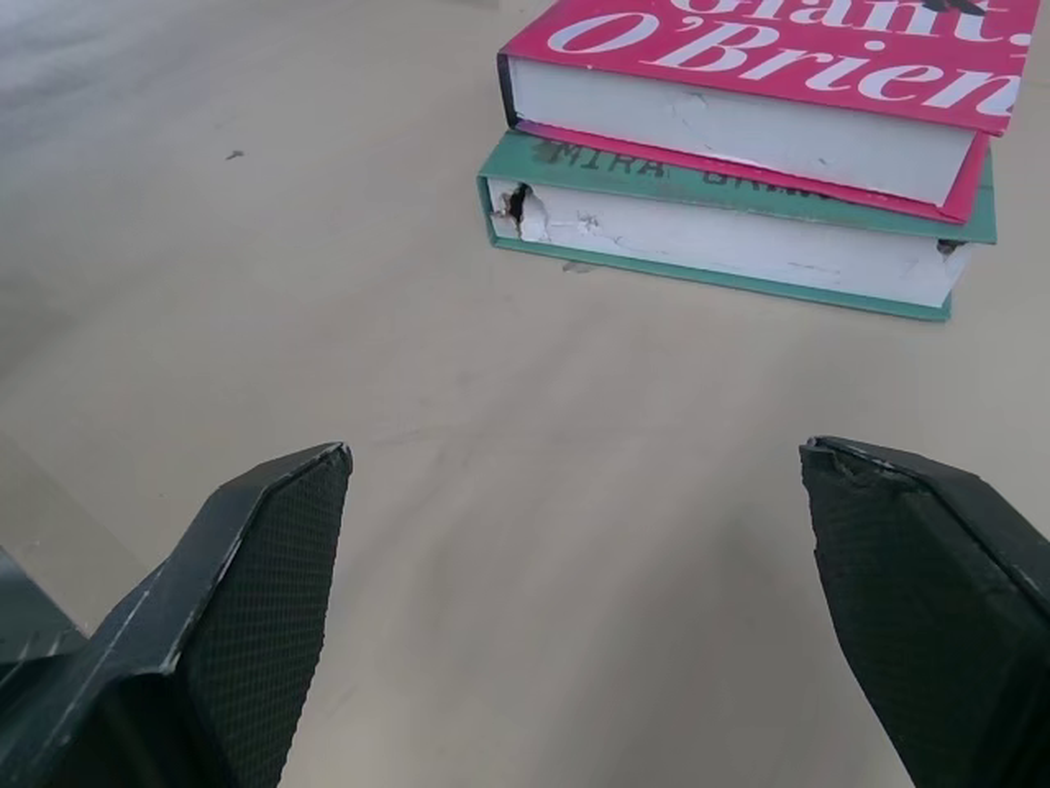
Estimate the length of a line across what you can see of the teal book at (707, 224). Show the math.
Actual span ≈ 16.7 cm
Edges: (484, 214), (994, 239)
Apparent span = √((994 - 484)² + (239 - 214)²) = 511 px
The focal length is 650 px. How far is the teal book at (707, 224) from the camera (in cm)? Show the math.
Distance = focal length · actual span / apparent span = 650 · 16.7 / 511 = 21.2 cm
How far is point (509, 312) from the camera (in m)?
0.230
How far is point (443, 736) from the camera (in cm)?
14.4
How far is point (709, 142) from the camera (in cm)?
21.2
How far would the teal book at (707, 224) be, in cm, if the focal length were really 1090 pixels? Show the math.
Distance = focal length · actual span / apparent span = 1090 · 16.7 / 511 = 35.6 cm
